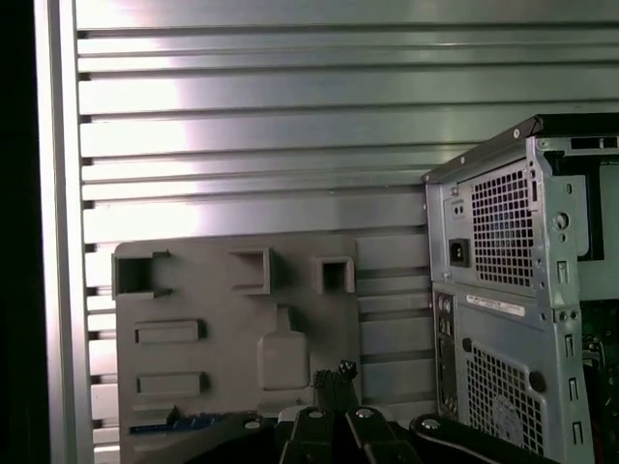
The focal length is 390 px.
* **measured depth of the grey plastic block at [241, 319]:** 34.6 cm
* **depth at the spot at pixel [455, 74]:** 37.5 cm
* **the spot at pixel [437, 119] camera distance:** 37.2 cm
